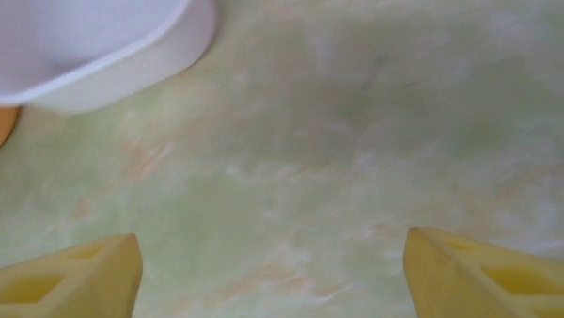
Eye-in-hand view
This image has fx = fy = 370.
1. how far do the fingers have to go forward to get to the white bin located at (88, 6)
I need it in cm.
Approximately 22.8cm.
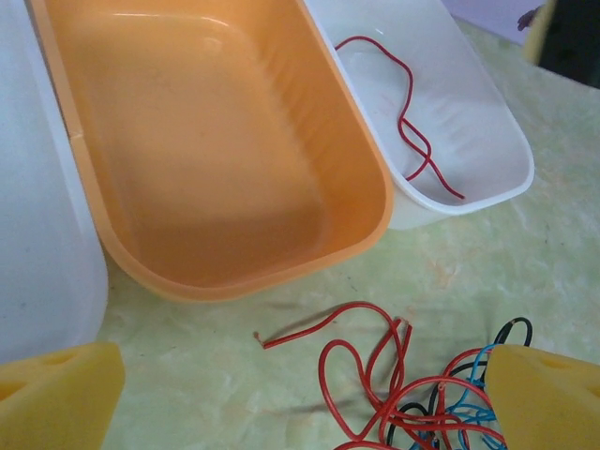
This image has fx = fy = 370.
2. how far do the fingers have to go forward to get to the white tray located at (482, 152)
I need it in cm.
Approximately 26.2cm.
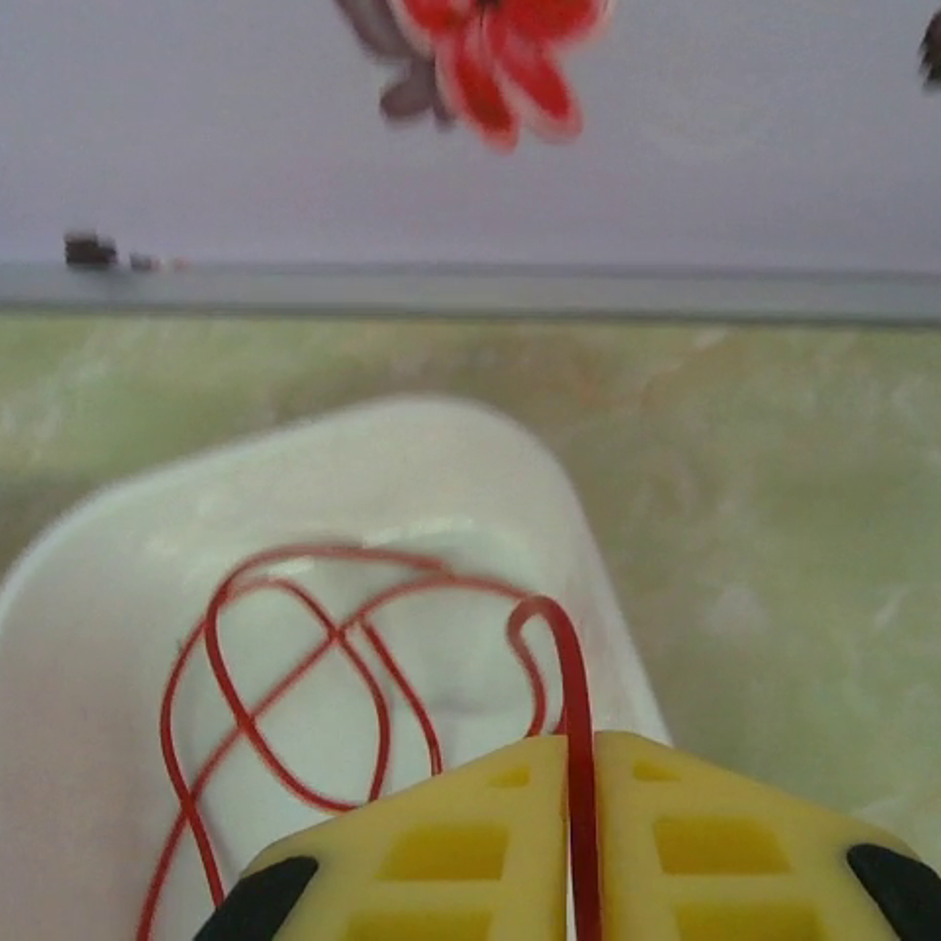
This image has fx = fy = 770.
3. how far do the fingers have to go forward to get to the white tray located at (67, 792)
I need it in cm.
Approximately 8.0cm.
